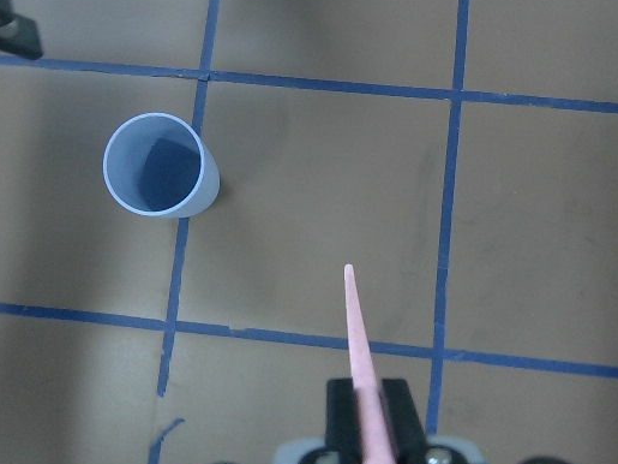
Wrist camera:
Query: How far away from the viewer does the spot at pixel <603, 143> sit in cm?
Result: 50.0 centimeters or so.
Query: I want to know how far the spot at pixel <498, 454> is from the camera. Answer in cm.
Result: That's 48.9 centimeters.
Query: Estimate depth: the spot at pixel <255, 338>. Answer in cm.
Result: I'd estimate 51.3 centimeters.
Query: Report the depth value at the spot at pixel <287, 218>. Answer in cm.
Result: I'd say 51.9 centimeters.
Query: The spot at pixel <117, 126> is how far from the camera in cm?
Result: That's 53.9 centimeters.
